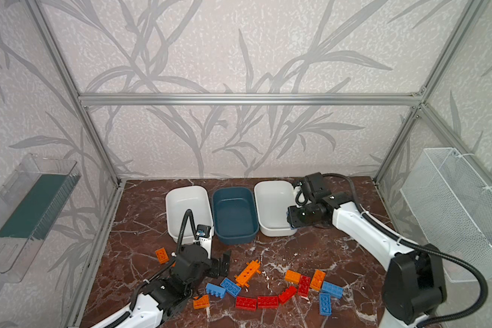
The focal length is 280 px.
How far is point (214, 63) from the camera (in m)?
0.890
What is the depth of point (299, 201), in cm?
82.3
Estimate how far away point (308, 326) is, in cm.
83.6
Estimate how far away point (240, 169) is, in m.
1.236
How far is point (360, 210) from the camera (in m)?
0.616
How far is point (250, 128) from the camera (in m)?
1.083
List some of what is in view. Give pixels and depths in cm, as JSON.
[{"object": "blue lego brick", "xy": [325, 303], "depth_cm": 86.3}, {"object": "blue lego brick", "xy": [329, 288], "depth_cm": 89.0}, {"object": "red lego brick upright", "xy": [304, 282], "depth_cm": 91.3}, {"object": "small orange lego brick", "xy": [160, 253], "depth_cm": 97.4}, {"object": "orange lego brick", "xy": [290, 276], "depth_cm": 92.2}, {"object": "red lego brick tilted", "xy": [285, 296], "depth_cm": 87.6}]
